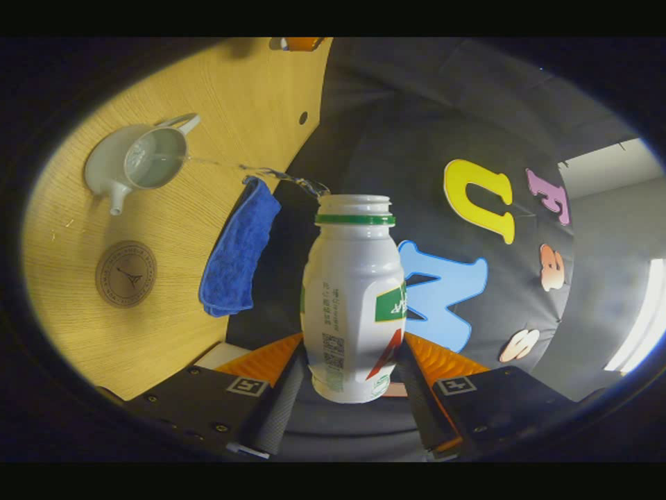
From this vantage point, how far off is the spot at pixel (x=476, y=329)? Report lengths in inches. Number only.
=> 20.5
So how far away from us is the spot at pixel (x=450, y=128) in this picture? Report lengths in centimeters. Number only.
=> 51.4
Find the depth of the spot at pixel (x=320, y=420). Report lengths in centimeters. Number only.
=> 40.7
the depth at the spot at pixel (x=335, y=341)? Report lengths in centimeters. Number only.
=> 10.5
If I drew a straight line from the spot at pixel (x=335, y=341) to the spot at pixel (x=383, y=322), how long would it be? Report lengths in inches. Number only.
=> 1.0
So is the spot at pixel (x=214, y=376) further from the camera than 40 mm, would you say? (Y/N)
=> Y
